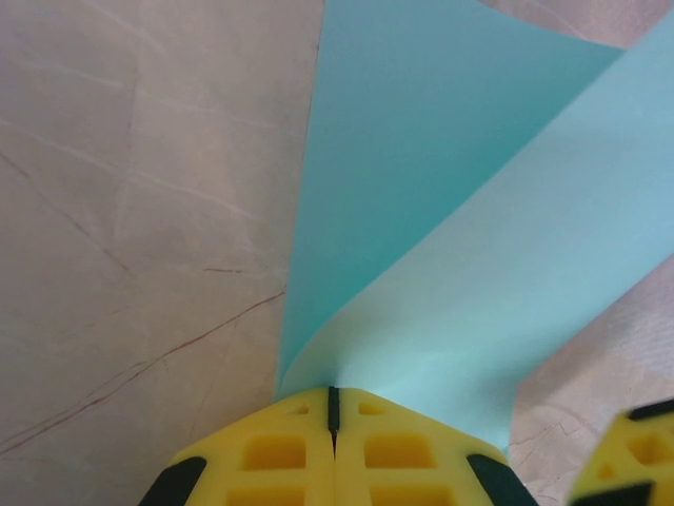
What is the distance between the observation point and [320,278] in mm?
83

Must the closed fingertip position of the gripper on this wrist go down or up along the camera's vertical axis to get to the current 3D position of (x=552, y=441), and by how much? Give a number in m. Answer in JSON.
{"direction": "down", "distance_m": 0.046}

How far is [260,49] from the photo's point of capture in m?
0.065

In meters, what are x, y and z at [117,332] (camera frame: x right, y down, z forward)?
(-0.033, 0.012, 0.064)

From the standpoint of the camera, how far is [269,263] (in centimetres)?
7.6

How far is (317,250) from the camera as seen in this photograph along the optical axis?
81 millimetres

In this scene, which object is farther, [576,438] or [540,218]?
[576,438]

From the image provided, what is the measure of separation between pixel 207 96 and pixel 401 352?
0.238 ft

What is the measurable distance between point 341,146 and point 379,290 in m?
0.033

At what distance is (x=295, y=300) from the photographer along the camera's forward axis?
0.267 ft

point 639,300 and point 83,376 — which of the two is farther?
point 639,300

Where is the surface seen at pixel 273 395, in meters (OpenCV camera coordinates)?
(-0.012, 0.029, 0.085)

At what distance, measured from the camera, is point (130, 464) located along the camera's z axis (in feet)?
0.231

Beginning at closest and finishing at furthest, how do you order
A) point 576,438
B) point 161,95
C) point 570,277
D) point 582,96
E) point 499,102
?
point 161,95
point 499,102
point 582,96
point 570,277
point 576,438

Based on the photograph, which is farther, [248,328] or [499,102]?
[499,102]

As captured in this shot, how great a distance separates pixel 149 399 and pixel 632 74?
0.163 metres

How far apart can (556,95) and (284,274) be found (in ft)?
0.301

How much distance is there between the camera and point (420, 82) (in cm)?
8.4

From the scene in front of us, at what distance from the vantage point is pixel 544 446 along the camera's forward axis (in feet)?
0.573

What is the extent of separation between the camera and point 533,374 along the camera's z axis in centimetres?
15.0

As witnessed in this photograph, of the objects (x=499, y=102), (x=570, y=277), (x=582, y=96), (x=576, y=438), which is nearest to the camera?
(x=499, y=102)

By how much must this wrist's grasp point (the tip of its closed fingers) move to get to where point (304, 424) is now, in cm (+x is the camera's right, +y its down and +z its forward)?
(-0.5, -0.5, -2.0)

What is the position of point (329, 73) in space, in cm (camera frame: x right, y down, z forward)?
(0.0, -3.2, 7.3)

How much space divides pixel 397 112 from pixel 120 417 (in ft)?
0.246

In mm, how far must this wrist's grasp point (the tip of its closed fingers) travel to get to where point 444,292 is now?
40

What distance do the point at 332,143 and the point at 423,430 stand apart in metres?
0.053

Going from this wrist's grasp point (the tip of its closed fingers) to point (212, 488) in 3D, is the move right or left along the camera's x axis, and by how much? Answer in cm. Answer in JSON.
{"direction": "left", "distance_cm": 1.7}
